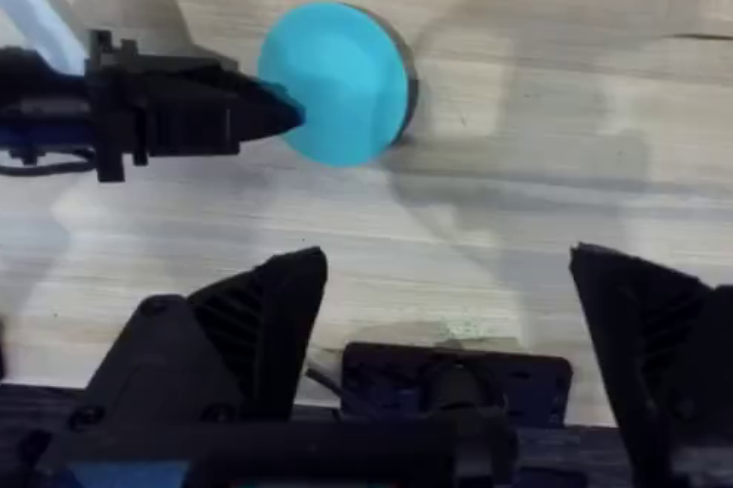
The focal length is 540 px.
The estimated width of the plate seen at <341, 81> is 0.091 m.
